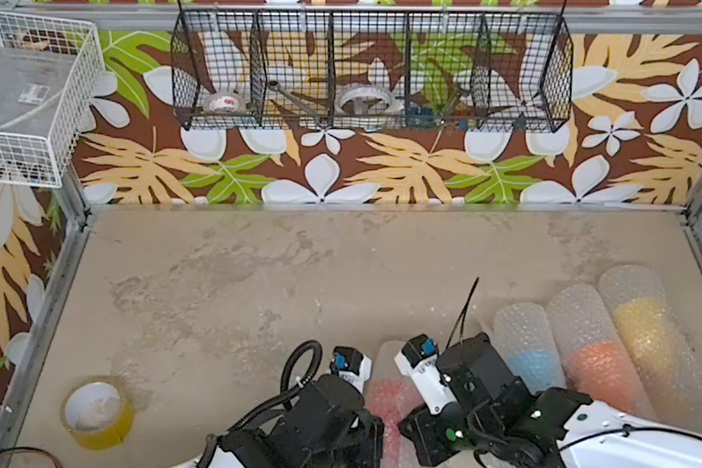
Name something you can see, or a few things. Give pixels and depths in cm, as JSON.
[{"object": "black wire basket", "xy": [286, 56], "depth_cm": 101.9}, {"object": "white tape roll in basket", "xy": [355, 100], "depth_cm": 98.7}]
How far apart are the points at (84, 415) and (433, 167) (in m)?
0.72
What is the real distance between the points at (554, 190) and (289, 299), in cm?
55.3
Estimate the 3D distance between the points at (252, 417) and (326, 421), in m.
0.09
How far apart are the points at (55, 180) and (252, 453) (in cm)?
44.8
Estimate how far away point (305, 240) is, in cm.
118.2
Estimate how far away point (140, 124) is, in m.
1.12
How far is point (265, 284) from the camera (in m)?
1.12
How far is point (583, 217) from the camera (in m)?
1.23
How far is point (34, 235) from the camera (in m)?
1.12
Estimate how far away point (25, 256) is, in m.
1.09
